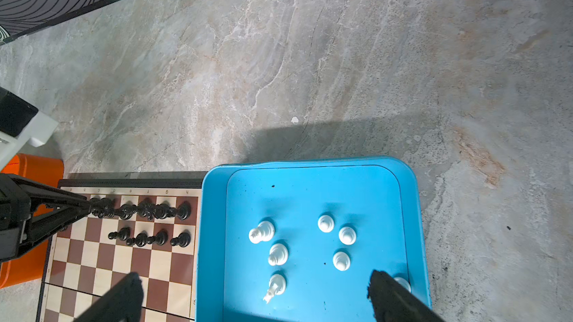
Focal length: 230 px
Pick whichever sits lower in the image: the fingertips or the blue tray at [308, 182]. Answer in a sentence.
In the image, the fingertips appear lower than the blue tray at [308, 182].
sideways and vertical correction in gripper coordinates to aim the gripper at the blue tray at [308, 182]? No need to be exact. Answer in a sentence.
Move the gripper 6 cm to the right and 5 cm down.
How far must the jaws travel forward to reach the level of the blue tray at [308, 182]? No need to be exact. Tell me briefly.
Around 15 cm to go.
